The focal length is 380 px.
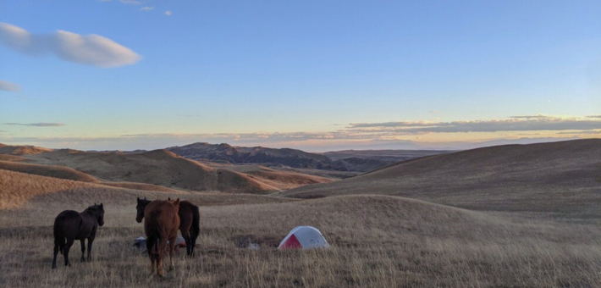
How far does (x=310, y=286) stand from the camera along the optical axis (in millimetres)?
7211

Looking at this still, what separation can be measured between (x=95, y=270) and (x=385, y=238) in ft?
37.6

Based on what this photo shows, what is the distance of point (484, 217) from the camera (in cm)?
2772

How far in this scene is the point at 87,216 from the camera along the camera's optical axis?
10.8 metres

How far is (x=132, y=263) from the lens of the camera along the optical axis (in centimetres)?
988

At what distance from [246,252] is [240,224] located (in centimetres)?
954

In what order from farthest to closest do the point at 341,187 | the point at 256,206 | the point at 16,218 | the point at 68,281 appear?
the point at 341,187
the point at 256,206
the point at 16,218
the point at 68,281

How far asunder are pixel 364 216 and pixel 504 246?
437 inches

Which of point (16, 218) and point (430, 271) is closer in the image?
point (430, 271)

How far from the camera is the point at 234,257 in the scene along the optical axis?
1052 centimetres

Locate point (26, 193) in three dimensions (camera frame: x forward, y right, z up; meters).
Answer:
(33.91, -24.31, -4.40)

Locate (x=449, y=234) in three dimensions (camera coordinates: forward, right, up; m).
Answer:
(21.45, 8.39, -5.06)

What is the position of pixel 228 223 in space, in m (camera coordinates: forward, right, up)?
(21.27, -4.03, -4.41)

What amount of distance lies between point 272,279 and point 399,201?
24039 mm

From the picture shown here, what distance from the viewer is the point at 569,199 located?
34812 mm

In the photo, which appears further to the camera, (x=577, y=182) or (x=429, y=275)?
(x=577, y=182)

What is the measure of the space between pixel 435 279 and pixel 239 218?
692 inches

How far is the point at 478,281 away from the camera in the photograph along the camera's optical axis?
23.8ft

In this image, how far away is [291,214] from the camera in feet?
83.8

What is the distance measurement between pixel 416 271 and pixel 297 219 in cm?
1484

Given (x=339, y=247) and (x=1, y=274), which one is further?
(x=339, y=247)

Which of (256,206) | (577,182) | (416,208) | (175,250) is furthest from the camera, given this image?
(577,182)

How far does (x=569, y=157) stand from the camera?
203 feet
